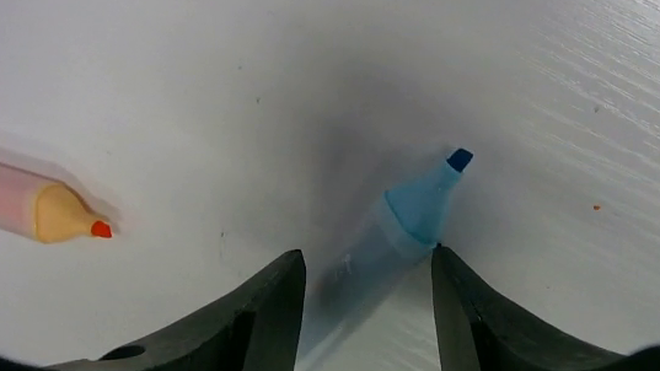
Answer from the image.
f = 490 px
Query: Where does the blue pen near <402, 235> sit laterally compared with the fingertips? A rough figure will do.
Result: My estimate is 1 cm to the right.
